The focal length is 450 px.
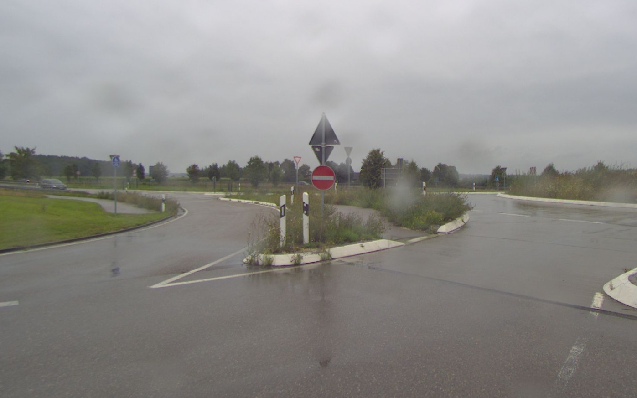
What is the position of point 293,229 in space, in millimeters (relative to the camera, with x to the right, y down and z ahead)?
(-591, 682, 10770)

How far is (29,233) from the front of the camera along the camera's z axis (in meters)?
13.9

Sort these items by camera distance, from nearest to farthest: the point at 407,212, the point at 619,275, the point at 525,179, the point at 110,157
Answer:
the point at 619,275 → the point at 407,212 → the point at 110,157 → the point at 525,179

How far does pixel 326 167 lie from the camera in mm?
11069

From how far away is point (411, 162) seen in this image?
71383 mm

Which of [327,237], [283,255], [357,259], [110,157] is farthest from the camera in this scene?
[110,157]

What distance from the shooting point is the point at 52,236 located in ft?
41.8

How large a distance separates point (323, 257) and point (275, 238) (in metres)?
1.04

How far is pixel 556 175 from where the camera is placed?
31.8 metres

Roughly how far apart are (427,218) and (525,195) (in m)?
16.9

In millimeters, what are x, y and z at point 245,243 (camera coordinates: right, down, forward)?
(-1369, 805, 8601)

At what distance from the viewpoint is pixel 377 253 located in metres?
10.4

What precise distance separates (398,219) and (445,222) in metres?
1.46

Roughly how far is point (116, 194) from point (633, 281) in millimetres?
38456

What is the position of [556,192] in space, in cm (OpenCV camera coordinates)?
(1429, -39, 2647)

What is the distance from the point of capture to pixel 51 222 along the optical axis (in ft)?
56.0

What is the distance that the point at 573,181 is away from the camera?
2728 centimetres

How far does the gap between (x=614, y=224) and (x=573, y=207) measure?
22846 millimetres

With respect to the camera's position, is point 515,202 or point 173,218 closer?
point 173,218

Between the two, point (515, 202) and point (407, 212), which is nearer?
point (407, 212)

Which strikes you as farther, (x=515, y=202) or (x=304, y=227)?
(x=515, y=202)

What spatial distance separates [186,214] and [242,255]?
57.4 ft

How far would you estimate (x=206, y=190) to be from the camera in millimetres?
51572
